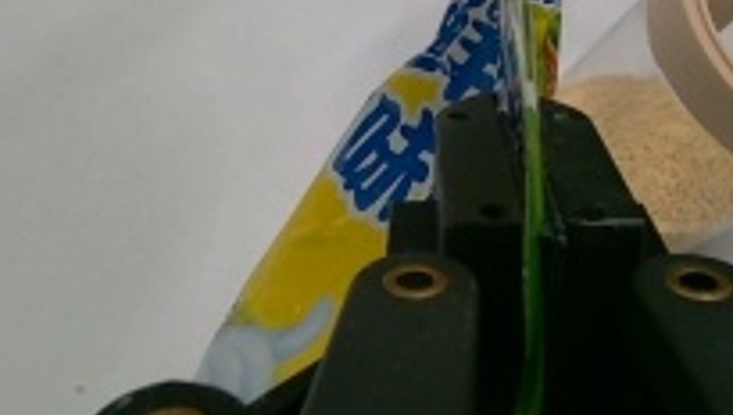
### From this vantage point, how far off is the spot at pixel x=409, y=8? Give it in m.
0.295

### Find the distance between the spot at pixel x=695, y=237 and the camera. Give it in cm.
25.5

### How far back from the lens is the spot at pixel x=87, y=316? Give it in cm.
20.7

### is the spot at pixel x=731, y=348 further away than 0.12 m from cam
Nope

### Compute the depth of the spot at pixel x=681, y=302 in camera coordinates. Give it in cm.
6.9

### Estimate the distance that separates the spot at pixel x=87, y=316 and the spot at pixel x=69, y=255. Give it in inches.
0.7

